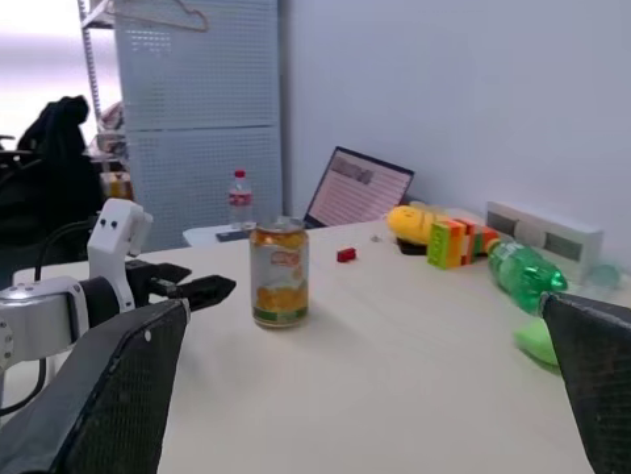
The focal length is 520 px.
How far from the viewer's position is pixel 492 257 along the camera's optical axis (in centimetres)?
67.9

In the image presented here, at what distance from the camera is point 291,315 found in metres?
0.561

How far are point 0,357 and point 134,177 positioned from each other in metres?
1.133

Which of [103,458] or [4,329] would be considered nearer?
[103,458]

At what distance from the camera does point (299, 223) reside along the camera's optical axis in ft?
1.867

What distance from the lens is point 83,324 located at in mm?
418

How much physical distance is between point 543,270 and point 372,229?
33.5 cm

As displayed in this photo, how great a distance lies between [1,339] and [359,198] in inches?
33.49

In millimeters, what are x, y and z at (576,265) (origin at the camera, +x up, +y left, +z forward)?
(-38, -347, 684)

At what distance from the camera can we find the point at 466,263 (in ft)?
2.458

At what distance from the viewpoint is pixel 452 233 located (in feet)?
2.373

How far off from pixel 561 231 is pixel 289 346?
0.414 metres

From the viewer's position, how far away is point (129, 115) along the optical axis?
1.388m

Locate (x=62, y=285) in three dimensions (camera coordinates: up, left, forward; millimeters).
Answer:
(-39, 205, 416)

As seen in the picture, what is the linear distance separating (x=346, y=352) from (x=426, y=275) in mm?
235

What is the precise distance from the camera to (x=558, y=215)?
0.741 m

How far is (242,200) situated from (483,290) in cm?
76.6

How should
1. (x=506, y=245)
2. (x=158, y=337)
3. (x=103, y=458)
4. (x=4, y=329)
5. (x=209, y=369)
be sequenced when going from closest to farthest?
(x=103, y=458), (x=158, y=337), (x=4, y=329), (x=209, y=369), (x=506, y=245)

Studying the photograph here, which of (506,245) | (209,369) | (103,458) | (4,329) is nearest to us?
(103,458)

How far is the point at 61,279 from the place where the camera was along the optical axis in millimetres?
425

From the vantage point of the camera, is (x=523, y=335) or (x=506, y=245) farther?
(x=506, y=245)

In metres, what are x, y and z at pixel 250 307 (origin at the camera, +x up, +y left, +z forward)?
(-0.084, 0.076, 0.613)
